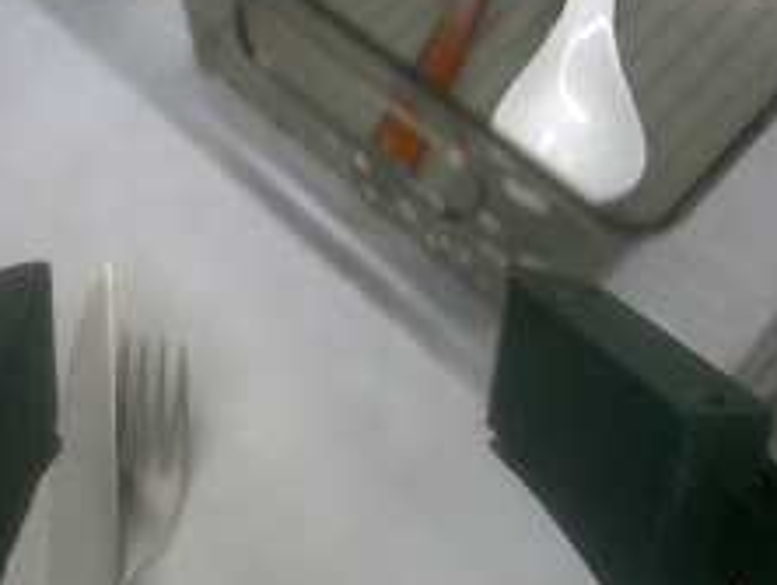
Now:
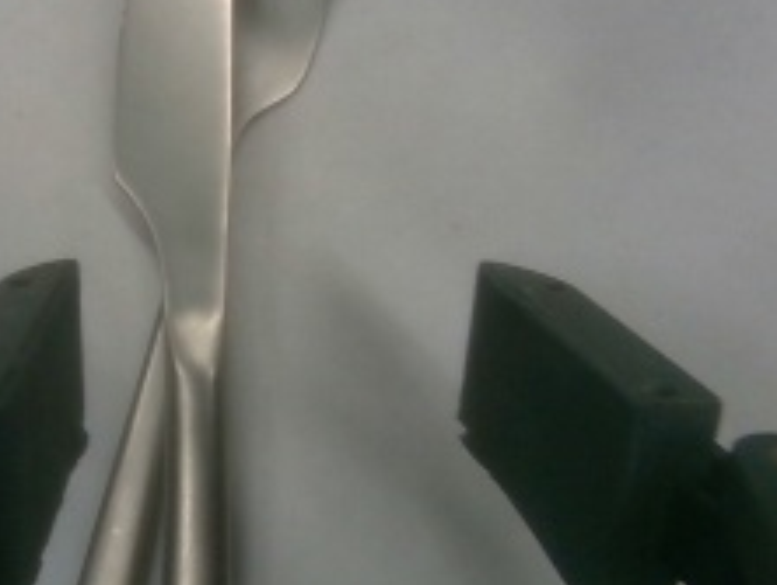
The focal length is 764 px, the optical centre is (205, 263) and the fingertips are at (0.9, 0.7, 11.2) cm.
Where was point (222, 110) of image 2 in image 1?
[109, 553]
